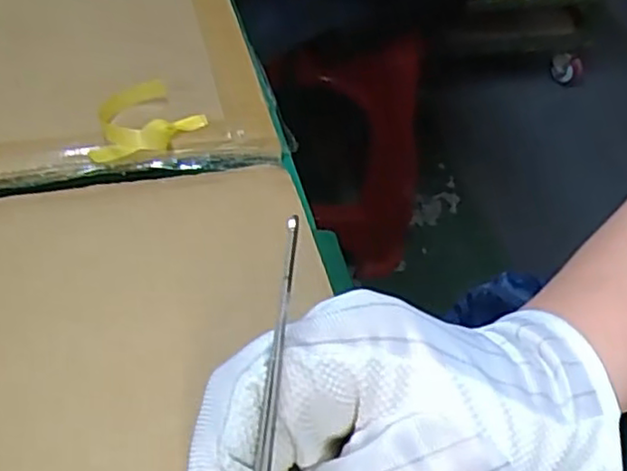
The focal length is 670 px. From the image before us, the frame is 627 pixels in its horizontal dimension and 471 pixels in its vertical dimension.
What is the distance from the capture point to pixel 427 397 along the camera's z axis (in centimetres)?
16.9

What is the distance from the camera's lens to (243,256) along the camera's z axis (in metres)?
0.28

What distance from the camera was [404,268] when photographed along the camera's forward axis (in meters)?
1.16

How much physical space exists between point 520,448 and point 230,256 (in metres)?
0.14

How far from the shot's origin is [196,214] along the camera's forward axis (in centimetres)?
28.6

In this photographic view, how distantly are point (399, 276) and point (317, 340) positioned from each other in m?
0.99

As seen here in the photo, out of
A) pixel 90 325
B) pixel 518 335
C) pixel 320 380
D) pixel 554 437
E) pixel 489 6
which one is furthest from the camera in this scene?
pixel 489 6

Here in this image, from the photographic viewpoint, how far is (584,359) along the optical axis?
0.693 ft

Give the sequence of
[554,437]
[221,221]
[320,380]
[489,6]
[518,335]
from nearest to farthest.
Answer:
[320,380]
[554,437]
[518,335]
[221,221]
[489,6]

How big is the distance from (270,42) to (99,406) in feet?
2.17

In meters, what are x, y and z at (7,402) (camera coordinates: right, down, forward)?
(-0.104, 0.057, 0.227)

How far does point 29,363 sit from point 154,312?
0.151 feet

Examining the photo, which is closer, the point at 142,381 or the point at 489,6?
the point at 142,381

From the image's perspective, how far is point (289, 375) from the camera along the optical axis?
160 millimetres

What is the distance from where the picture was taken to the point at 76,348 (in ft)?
0.78

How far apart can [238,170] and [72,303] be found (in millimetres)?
96

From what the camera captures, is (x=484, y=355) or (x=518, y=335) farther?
(x=518, y=335)

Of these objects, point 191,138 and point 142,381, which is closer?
point 142,381

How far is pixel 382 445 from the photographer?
0.542ft

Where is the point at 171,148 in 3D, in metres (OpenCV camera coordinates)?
(-0.065, -0.040, 0.307)

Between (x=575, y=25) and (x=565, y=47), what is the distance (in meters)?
0.05

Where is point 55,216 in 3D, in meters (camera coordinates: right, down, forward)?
(-0.108, -0.008, 0.279)

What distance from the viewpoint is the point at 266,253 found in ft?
0.92
